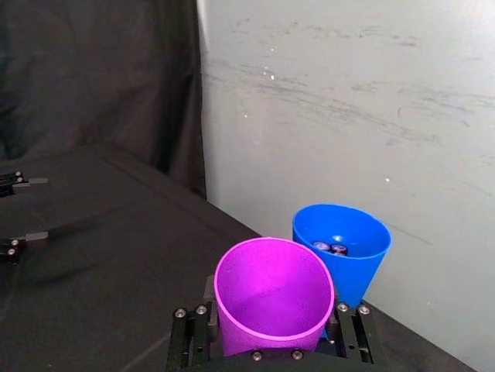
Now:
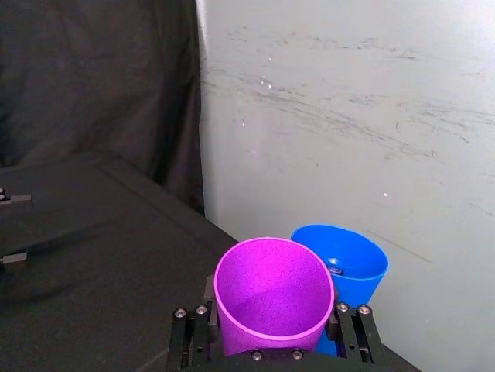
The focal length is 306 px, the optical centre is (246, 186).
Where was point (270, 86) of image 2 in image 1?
[272, 77]
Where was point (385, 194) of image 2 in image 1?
[387, 179]
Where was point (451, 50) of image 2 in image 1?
[451, 36]
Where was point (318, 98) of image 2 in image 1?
[320, 87]
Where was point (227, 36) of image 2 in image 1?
[229, 28]
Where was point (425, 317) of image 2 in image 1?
[427, 299]
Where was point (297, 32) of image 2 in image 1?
[299, 22]
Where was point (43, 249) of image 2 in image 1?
[56, 235]
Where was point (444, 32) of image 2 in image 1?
[445, 18]
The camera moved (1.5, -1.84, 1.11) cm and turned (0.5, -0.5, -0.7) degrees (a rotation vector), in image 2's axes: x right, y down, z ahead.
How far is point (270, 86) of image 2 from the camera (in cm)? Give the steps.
Same point in image 1: (272, 77)
Lens distortion: small
With the camera's turn undone = (272, 77) rotated by (-0.5, 0.5, 0.7) degrees = (276, 80)
Disparity in x = 276 − 270 = 6 px, too small to triangulate
Depth ≈ 70.3 cm
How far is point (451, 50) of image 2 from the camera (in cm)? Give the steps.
Same point in image 1: (451, 36)
Lens distortion: small
With the camera's turn undone = (451, 36) rotated by (-0.5, 0.5, 0.7) degrees = (456, 41)
Disparity in y = 41 − 50 = -9 px, too small to triangulate
Depth ≈ 42.8 cm
